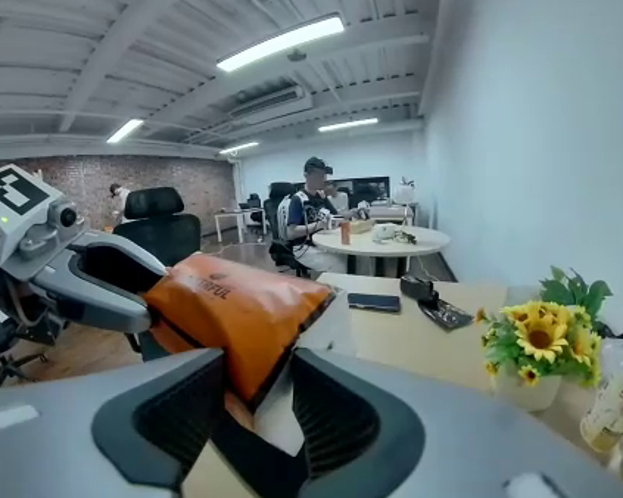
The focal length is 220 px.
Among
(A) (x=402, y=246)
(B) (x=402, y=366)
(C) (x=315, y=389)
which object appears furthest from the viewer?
(A) (x=402, y=246)

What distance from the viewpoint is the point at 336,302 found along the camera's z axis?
4.77 inches

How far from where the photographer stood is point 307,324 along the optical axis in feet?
0.349

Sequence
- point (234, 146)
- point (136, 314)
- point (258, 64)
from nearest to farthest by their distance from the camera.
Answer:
point (136, 314)
point (258, 64)
point (234, 146)

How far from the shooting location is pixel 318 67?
271.8 centimetres

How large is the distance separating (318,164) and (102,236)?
1.892 meters

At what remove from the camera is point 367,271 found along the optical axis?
7.034 ft

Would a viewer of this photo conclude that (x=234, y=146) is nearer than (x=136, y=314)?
No

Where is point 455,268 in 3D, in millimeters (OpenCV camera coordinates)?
(1767, 246, 2579)

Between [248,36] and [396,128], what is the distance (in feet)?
12.268

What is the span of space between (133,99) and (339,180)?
4725 millimetres

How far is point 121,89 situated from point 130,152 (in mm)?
1775

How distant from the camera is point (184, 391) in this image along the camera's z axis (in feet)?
0.201

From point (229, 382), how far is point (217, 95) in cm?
375.3

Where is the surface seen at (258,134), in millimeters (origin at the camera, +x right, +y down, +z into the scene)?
(-1298, -3008, 5255)

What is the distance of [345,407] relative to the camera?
6.8 cm

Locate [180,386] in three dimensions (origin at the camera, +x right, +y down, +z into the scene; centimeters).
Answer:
(-4.2, 4.8, 5.9)

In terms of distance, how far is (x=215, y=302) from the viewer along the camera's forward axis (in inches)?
4.07

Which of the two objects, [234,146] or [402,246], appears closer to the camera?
[402,246]

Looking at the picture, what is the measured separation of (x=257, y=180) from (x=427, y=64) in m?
4.444

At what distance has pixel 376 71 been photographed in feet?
10.239

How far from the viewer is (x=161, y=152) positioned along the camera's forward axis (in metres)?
4.001

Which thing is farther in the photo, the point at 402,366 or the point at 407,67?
the point at 407,67
